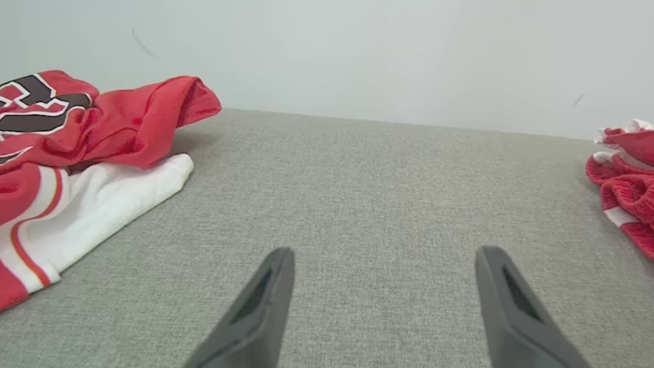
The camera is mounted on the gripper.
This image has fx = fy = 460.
> Find the distance between the point at [350, 240] and the camera.
(A) 25.5 centimetres (B) 10.3 centimetres (C) 16.2 centimetres
A
> Please tell me the depth of the point at [29, 221] as seen from the camera.
(A) 24.4 centimetres (B) 34.3 centimetres (C) 17.4 centimetres
A
> If you stretched a string from the point at [165, 208] straight to the point at [350, 240], how long would it be?
(A) 11.3 centimetres (B) 7.3 centimetres (C) 17.6 centimetres
A
> Estimate the distance between the camera and the point at [492, 157].
(A) 35.9 centimetres (B) 57.4 centimetres
A
> Depth to the point at [386, 188], please.
(A) 102.0 centimetres (B) 68.2 centimetres (C) 30.4 centimetres (D) 45.5 centimetres
C
> In the actual world, the point at [533, 57] is how far from the point at [386, 188]?
(A) 23.5 centimetres (B) 36.7 centimetres
B
